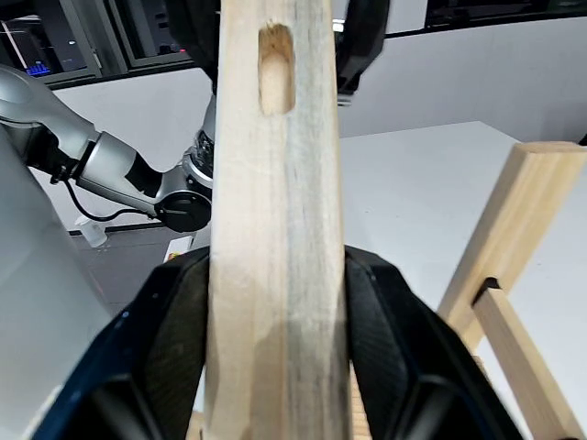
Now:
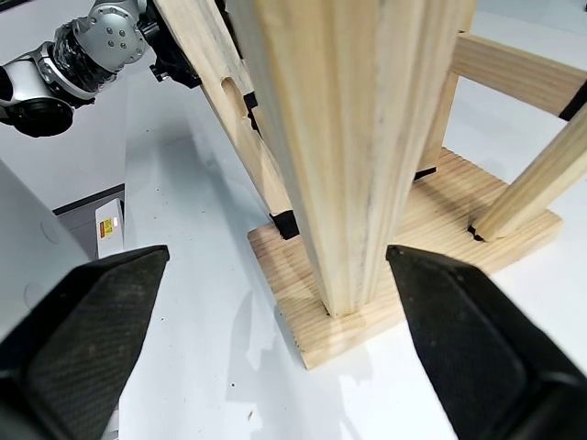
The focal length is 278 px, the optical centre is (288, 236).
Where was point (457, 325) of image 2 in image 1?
on the gripper
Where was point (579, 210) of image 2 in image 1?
out of view
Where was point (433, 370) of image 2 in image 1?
on the gripper
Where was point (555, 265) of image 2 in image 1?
out of view
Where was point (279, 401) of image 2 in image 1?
out of view
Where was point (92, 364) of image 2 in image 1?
on the gripper
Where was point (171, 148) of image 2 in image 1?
hidden
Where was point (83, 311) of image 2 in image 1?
on the gripper
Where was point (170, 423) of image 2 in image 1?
out of view
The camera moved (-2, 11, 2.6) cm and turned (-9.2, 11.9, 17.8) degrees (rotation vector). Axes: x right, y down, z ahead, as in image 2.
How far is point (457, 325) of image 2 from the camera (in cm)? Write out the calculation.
Same point in image 1: it moves with the camera, so can't triangulate
Depth by eye ≈ 6.4 cm
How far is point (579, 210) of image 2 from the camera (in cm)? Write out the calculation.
Same point in image 1: out of view, so can't triangulate
Depth by eye ≈ 24.4 cm
